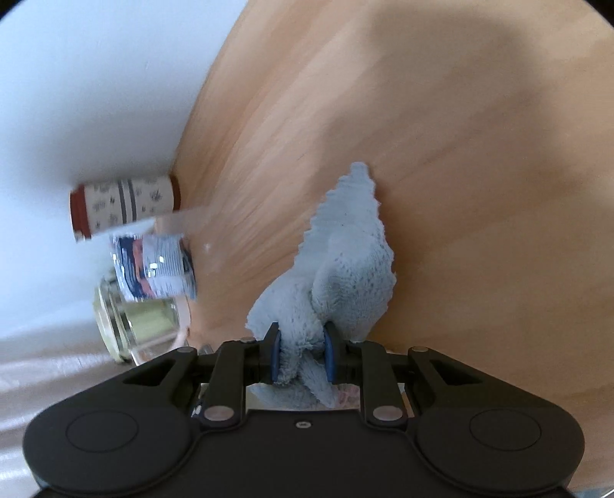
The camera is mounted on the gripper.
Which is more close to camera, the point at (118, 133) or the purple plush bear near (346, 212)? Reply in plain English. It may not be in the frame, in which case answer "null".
null
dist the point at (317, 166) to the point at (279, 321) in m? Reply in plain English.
The point at (317, 166) and the point at (279, 321) are 0.112 m apart.
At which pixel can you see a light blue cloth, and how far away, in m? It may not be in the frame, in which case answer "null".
(345, 276), 0.128 m
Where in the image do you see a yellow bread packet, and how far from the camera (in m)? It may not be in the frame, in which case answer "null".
null
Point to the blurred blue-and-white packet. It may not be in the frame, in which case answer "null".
(154, 264)
